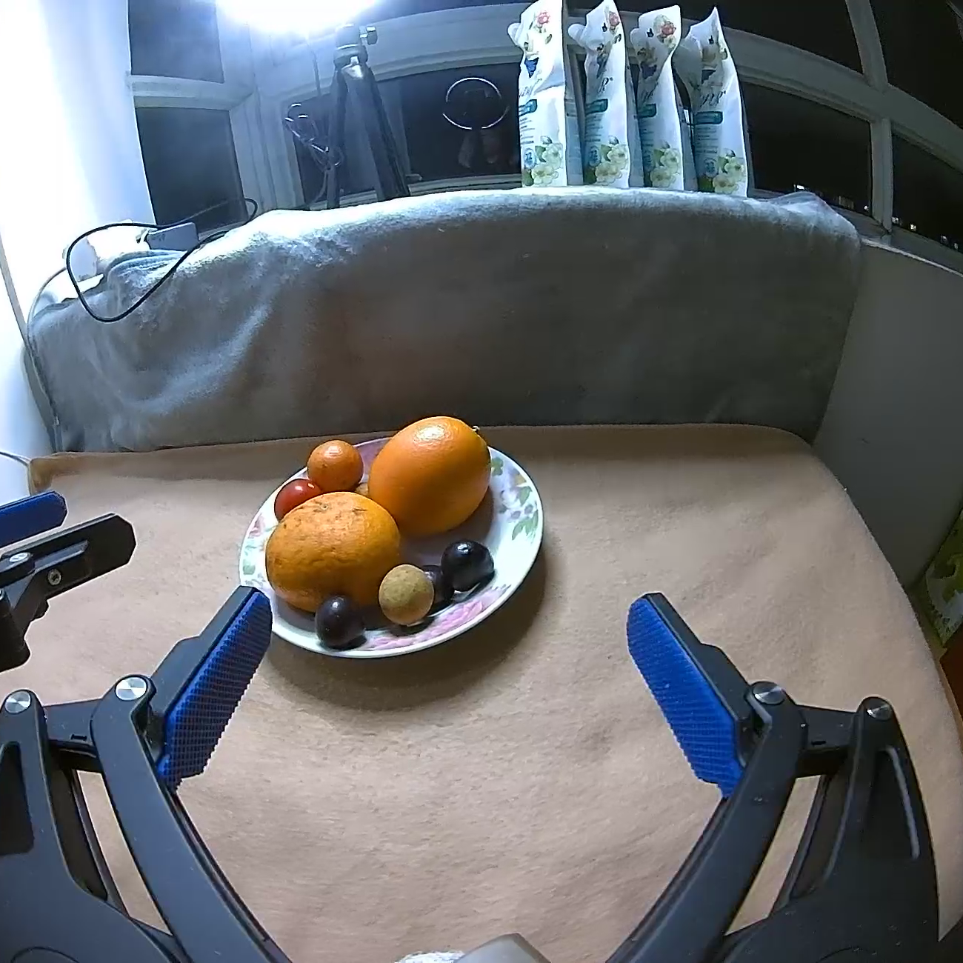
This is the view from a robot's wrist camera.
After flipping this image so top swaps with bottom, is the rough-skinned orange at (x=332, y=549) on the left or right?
left
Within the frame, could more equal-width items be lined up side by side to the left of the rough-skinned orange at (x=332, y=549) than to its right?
no
